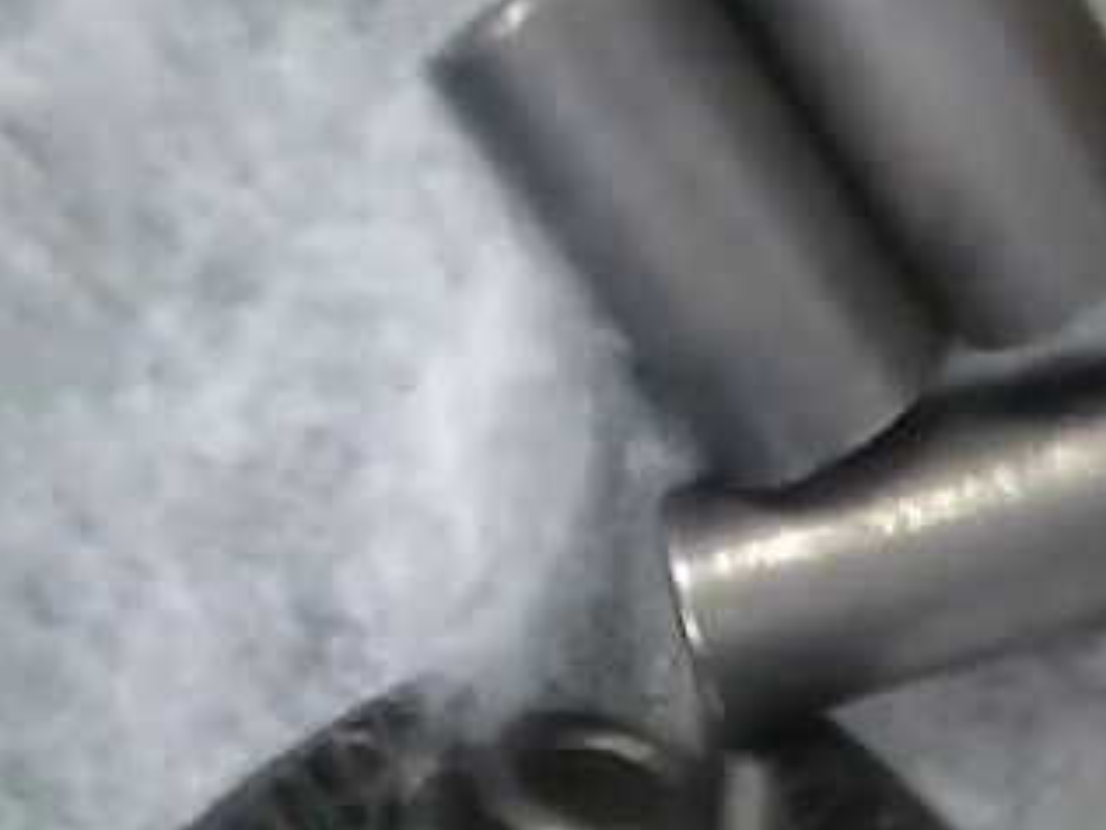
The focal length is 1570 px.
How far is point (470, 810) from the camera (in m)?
0.113
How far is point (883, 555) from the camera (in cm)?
10.7
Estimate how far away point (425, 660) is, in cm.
12.3
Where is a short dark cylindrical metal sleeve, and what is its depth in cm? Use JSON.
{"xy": [607, 85], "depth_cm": 9.6}
